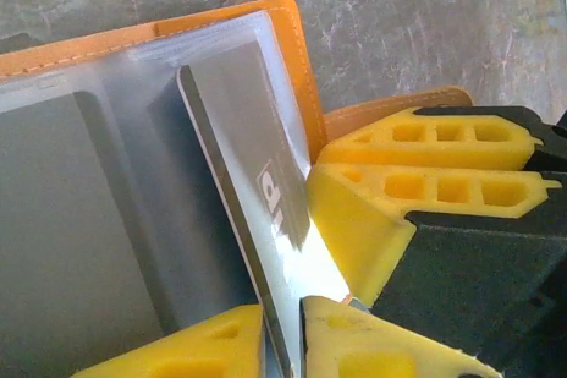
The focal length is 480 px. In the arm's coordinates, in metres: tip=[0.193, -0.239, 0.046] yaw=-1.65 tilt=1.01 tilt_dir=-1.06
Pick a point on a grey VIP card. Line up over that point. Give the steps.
Grey VIP card: at (246, 157)
Where the gripper would land: (201, 302)
Gap right in the image ≈ 0.002 m
Gap up in the image ≈ 0.033 m
Image right, in the arm's axes = (cos(yaw), sin(yaw)) = (cos(-1.65), sin(-1.65)) = (-0.079, -0.997)
Image up, in the arm's axes = (-sin(yaw), cos(yaw)) = (0.997, -0.079)
Move = gap right × image right + gap up × image up = 0.002 × (-0.079, -0.997) + 0.033 × (0.997, -0.079) = (0.033, -0.005) m
New position = tip + move = (0.193, -0.239) + (0.033, -0.005) = (0.226, -0.244) m
Distance to move = √(0.033² + (-0.005)²) = 0.033 m
Lined up before moving (within 0.02 m)? 0.033 ≥ 0.02, so no
